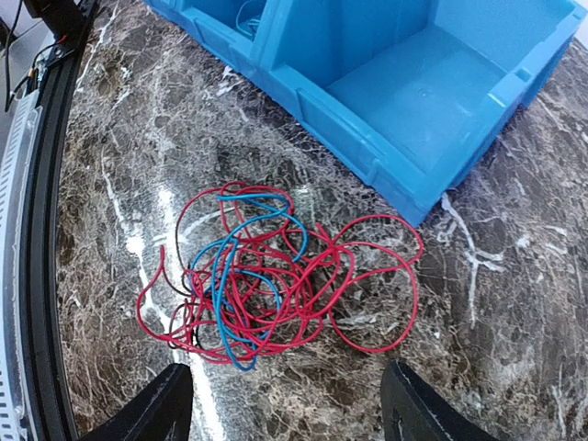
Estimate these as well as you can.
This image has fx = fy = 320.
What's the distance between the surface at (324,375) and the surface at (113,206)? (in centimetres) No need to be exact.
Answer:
Estimated: 21 cm.
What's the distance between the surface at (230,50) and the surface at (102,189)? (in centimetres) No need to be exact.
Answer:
Estimated: 17 cm.
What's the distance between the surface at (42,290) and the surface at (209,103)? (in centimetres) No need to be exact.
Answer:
Estimated: 24 cm.
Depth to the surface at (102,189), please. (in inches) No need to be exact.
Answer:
About 10 in.
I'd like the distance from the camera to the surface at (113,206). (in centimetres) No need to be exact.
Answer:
It's 25 cm away.
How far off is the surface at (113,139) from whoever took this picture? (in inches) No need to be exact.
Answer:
The camera is 11 in from the surface at (113,139).
